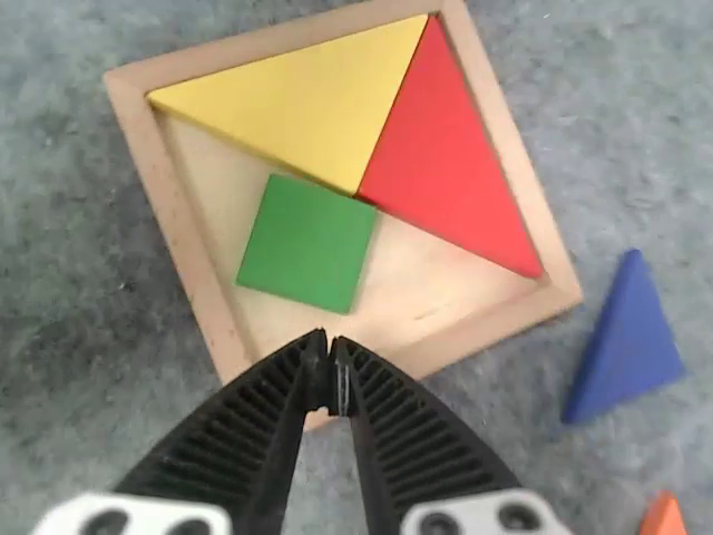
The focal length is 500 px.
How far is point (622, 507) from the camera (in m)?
0.177
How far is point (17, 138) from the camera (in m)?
0.151
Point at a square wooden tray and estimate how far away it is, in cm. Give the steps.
Pixel: (435, 303)
Opposite edges: (174, 260), (515, 125)
Span in pixels = sqrt((515 - 174)**2 + (260 - 125)**2) = 367 px
Real span ~ 12.2 cm
Depth = focal length * real span / span in pixels = 500 * 12.2 / 367 = 16.6 cm
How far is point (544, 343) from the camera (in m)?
0.178
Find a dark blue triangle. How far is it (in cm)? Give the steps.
Pixel: (632, 357)
Opposite edges: (594, 333), (685, 368)
Span in pixels = sqrt((685 - 594)**2 + (368 - 333)**2) = 97 px
Real span ~ 3.5 cm
Depth = focal length * real span / span in pixels = 500 * 3.5 / 97 = 18.0 cm
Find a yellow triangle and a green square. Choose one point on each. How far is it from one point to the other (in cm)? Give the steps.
Yellow triangle: at (310, 106), depth ~ 16.0 cm
Green square: at (308, 244), depth ~ 15.5 cm
Gap across the image ~ 4.4 cm
Depth gap = 16.0 - 15.5 = 0.5 cm
Straight-line distance = sqrt(gap across the image**2 + depth gap**2) = sqrt(4.4**2 + 0.5**2) = 4.4 cm
